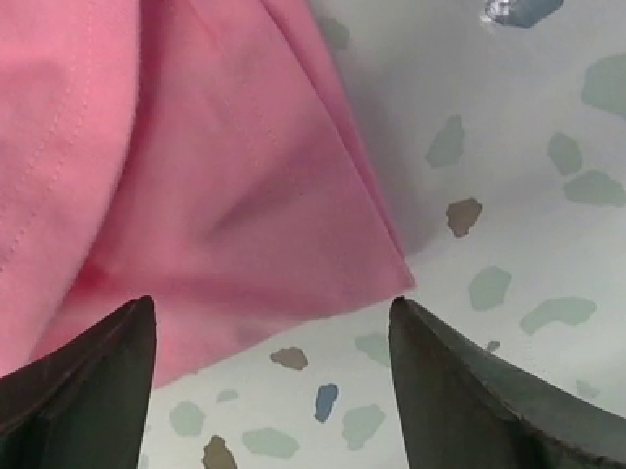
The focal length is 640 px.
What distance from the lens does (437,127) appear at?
15.3 cm

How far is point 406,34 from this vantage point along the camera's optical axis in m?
0.143

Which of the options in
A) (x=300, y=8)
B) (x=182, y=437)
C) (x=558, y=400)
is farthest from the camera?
(x=182, y=437)

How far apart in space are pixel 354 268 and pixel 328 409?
5.5 centimetres

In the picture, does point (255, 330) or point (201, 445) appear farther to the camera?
point (201, 445)

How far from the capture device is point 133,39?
13.5 cm

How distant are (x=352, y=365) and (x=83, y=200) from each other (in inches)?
3.62

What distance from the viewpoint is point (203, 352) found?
0.178 m

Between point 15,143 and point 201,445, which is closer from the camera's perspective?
point 15,143

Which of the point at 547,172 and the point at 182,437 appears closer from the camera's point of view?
the point at 547,172

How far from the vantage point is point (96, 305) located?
0.170 metres

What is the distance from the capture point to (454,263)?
171mm

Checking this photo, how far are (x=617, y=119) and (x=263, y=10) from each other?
8.4cm

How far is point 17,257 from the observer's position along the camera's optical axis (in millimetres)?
141

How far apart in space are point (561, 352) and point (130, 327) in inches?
4.84

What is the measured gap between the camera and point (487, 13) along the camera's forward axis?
14.0cm

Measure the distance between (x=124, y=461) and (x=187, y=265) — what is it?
63 mm

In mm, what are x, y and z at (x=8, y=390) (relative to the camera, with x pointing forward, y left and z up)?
(87, 43, -22)

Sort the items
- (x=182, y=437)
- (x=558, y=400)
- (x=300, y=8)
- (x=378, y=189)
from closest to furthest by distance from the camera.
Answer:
(x=558, y=400)
(x=300, y=8)
(x=378, y=189)
(x=182, y=437)

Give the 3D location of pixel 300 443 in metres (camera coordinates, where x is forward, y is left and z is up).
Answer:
(0.208, 0.004, -0.068)

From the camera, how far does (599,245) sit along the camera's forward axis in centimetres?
16.6

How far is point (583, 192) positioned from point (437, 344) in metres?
0.072

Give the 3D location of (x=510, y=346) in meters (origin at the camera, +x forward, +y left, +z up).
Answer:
(0.183, -0.056, -0.032)
